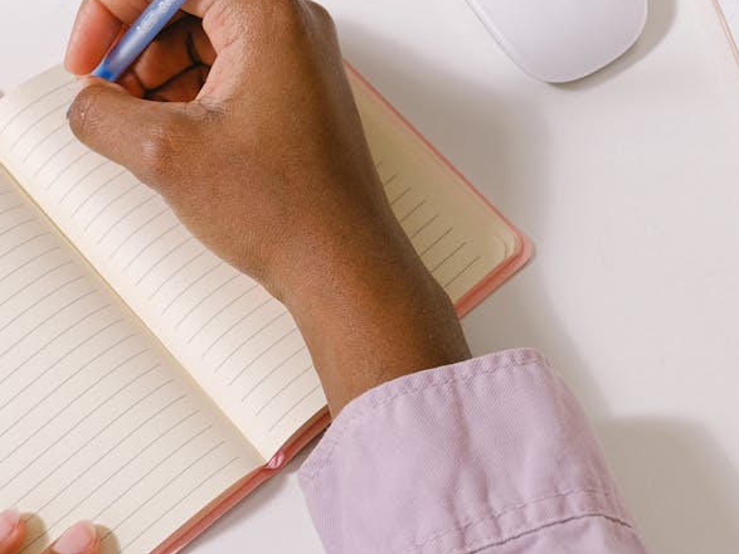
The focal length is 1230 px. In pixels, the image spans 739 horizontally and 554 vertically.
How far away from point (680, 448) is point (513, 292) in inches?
4.3

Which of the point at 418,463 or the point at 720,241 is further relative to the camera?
the point at 720,241

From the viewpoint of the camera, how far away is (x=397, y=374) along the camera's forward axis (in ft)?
1.79

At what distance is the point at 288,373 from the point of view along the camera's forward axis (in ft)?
1.90

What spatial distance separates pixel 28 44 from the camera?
0.66 m

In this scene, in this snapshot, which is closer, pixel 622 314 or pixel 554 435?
pixel 554 435

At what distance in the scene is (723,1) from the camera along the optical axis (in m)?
0.66

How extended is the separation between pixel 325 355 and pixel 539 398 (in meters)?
0.10

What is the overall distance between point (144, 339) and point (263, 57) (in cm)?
15

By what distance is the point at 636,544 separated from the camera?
20.7 inches

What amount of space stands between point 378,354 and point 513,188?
0.14 meters

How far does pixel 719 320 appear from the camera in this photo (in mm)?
621

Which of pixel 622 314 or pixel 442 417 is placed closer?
pixel 442 417

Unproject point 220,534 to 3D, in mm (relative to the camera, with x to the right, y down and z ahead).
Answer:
(-69, 120, 566)

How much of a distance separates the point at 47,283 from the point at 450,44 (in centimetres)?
25

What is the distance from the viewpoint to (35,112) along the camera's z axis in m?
0.62

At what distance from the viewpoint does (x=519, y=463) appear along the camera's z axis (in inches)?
20.4

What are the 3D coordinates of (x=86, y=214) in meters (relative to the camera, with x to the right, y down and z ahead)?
(-0.14, -0.03, 0.60)

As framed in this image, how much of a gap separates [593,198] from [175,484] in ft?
0.85

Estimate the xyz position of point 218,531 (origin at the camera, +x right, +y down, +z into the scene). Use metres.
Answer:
(-0.07, 0.12, 0.57)

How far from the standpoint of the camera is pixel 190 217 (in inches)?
22.5
